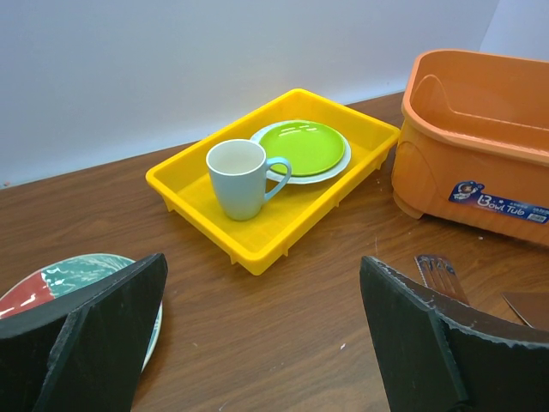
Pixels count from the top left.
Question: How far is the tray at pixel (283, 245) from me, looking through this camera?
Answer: approximately 17.5in

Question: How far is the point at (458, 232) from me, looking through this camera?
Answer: approximately 19.8in

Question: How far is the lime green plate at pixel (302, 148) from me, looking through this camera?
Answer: approximately 22.9in

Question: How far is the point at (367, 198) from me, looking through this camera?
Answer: approximately 21.8in

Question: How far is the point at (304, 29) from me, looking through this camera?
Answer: approximately 25.3in

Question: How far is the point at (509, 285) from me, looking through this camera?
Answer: approximately 17.3in

